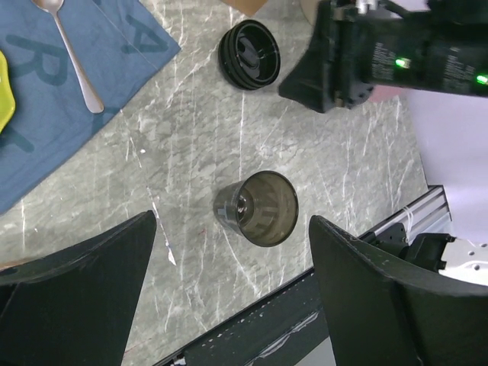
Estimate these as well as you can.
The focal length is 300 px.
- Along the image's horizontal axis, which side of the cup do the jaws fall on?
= left
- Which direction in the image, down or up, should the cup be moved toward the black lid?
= up
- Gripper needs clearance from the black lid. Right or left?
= left
